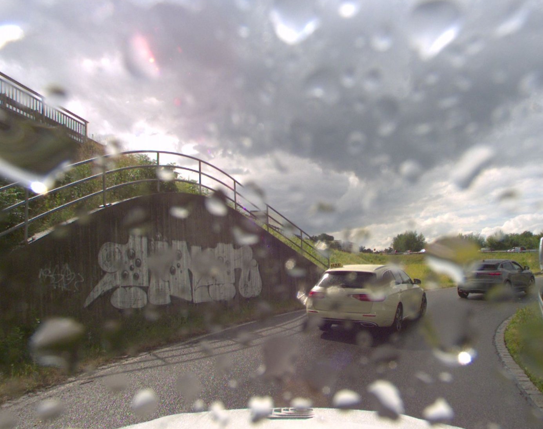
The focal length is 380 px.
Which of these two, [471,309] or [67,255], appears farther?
[471,309]

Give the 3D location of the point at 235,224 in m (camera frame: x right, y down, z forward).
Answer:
(-1.30, 0.37, 13.55)

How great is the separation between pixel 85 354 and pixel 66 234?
9.54ft

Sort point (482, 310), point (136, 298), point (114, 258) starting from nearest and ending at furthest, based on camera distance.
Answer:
point (136, 298) < point (114, 258) < point (482, 310)

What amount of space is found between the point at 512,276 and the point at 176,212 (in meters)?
12.5

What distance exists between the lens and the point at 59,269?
25.3 ft

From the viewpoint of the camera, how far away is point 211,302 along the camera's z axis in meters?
12.0

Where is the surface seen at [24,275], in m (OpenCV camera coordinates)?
(-4.55, 1.12, 6.99)

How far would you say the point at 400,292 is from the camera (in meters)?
8.12

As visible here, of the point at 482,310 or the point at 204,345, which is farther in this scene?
the point at 482,310

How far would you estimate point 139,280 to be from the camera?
9.69 m

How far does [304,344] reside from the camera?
7.36 metres

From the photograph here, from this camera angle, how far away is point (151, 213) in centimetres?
1045

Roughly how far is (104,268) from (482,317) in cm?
971

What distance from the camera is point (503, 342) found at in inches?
267

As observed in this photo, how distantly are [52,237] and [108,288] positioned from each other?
1.77 m

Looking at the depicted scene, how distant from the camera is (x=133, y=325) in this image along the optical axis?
27.2 feet

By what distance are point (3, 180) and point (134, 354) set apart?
20.6 feet

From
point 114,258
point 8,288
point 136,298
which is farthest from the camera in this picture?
point 114,258

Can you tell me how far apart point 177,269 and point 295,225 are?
6898 millimetres

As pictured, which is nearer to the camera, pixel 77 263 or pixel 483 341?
pixel 483 341

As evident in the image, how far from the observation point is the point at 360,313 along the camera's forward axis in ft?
23.3

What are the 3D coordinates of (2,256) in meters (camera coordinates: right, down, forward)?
(-4.85, 0.76, 6.88)
